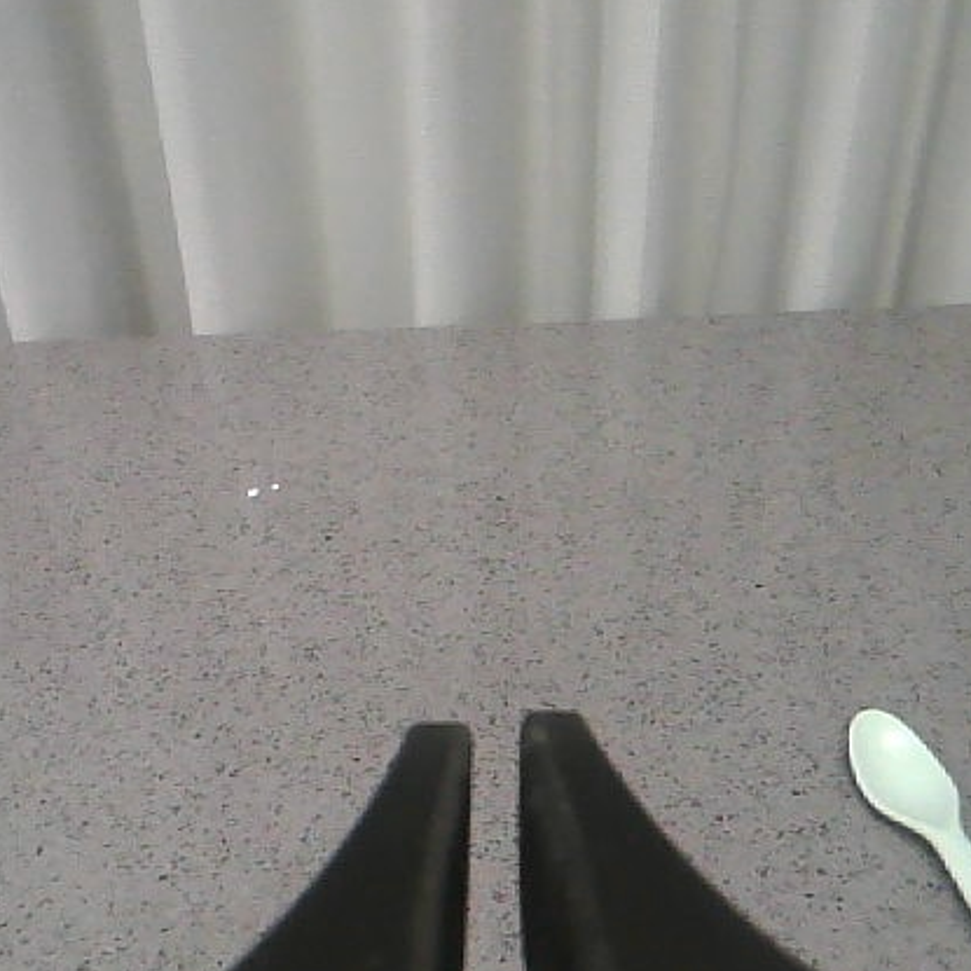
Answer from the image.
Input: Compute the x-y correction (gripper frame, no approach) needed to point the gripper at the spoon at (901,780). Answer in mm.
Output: It's 152 millimetres right and 175 millimetres down.
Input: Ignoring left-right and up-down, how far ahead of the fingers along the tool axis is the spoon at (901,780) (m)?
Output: About 0.250 metres along the axis.
